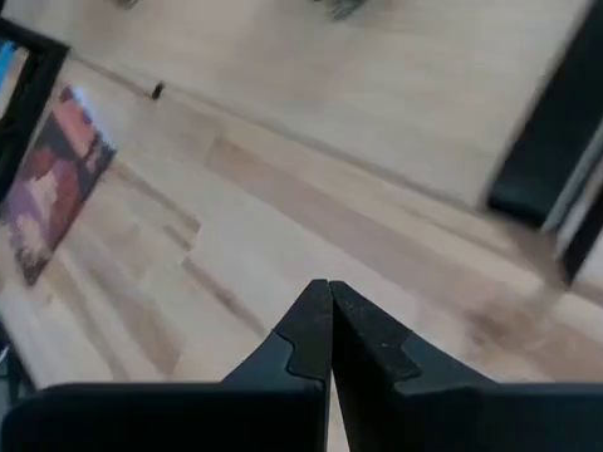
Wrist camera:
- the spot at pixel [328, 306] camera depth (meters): 0.086
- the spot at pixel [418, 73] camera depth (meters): 0.275
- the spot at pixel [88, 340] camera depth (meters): 0.417
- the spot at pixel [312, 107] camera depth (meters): 0.317
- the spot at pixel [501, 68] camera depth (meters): 0.247
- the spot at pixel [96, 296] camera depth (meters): 0.425
